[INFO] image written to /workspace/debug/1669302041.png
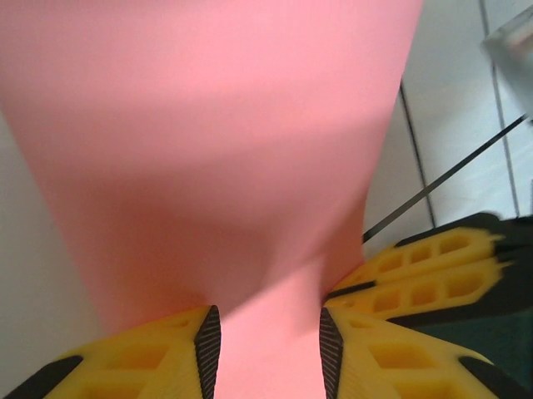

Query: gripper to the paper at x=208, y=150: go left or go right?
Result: left
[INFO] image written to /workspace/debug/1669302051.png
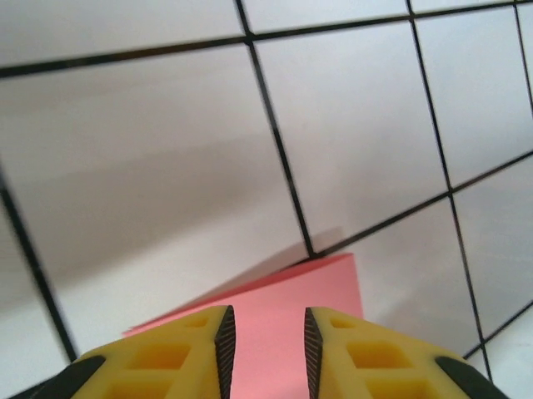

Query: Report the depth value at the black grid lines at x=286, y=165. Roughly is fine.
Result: ~14 centimeters
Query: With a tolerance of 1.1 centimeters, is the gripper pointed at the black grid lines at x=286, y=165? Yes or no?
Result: no
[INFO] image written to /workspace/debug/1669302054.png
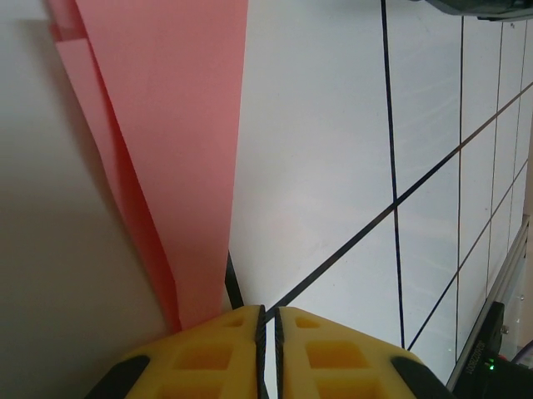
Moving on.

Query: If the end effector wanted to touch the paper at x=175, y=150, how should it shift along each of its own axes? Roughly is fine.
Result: left: 2 centimeters, up: 5 centimeters and forward: 0 centimeters
